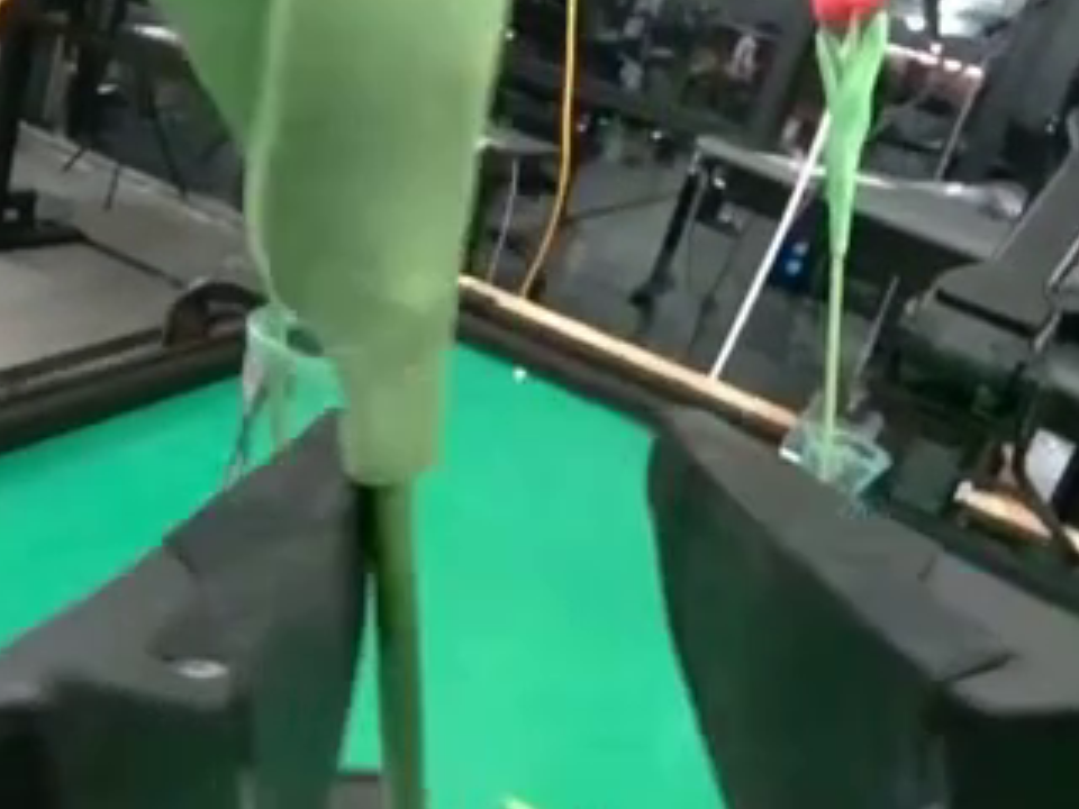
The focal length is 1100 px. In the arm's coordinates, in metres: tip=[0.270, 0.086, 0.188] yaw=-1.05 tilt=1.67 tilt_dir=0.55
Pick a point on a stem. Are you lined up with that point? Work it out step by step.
Stem: pixel (392, 500)
Going straight down, the gripper lands: below the image
Error right in the image ≈ -0.013 m
Error up in the image ≈ -0.016 m, ignoring height (the point only appears above the landing spot because of the viewpoint)
Image right, in the arm's axes = (cos(yaw), sin(yaw)) = (cos(-1.05), sin(-1.05)) = (0.498, -0.867)
Image up, in the arm's axes = (-sin(yaw), cos(yaw)) = (0.867, 0.498)
Move = error right · image right + error up · image up = -0.013 · (0.498, -0.867) + (-0.016) · (0.867, 0.498) = (-0.020, 0.003) m
Goal = tip + move = (0.270, 0.086) + (-0.020, 0.003) = (0.250, 0.089) m
Length of the move = √((-0.020)² + 0.003²) = 0.02022 m
Lined up (within 0.02 m)? 0.02022 ≥ 0.02, so no
